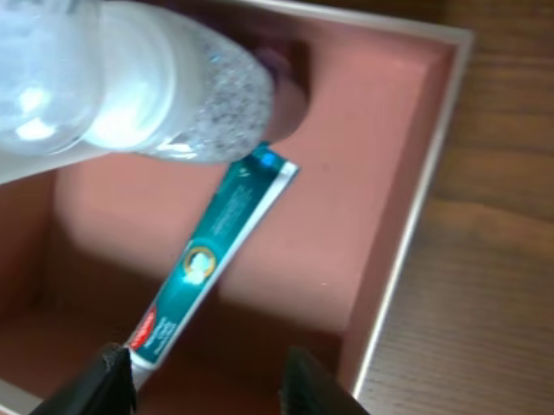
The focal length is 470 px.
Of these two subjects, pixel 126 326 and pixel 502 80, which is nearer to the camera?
pixel 502 80

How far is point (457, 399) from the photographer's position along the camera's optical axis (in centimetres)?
25.7

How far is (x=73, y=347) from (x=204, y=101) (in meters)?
0.185

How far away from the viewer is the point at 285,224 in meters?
0.253

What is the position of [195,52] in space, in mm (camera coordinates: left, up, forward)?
(23, 43, 129)

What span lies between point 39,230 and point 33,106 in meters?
0.207

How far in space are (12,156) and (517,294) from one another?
23.1 cm

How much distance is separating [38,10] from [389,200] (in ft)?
0.610

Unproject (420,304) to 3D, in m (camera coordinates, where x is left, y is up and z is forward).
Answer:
(-0.071, -0.049, 0.251)

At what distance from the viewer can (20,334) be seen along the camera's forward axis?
0.246 m

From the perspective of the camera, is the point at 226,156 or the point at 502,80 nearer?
the point at 226,156

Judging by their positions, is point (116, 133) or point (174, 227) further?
point (174, 227)

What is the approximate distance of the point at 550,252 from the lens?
0.237 m

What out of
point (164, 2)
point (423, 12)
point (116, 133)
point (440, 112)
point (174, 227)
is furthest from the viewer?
point (174, 227)

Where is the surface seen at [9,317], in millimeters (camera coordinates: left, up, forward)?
(156, -65, 253)

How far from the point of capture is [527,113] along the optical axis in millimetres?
228

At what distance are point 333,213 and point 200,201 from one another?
7.2cm

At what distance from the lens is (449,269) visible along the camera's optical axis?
0.246 m

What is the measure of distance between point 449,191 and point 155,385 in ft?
0.589

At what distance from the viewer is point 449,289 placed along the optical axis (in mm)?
248

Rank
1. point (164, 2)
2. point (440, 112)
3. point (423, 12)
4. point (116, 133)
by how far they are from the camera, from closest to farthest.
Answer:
point (116, 133) → point (440, 112) → point (164, 2) → point (423, 12)

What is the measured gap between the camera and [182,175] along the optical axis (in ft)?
0.848

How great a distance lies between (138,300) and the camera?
0.276 meters
